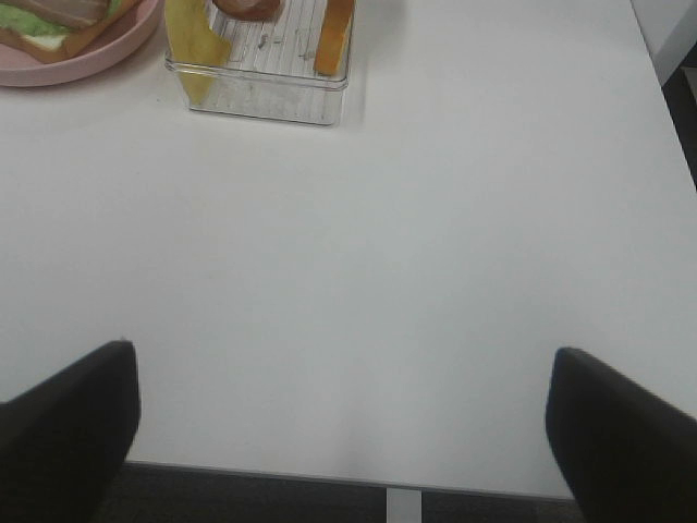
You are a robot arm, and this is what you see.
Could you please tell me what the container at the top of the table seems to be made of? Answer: It seems to be made of clear plastic.
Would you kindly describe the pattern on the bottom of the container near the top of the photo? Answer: It has a pattern of parallel ridges or lines.
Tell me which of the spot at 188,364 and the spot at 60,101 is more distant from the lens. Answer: spot at 60,101
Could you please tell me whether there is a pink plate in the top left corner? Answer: Yes, part of a pink plate is visible in the top left corner.
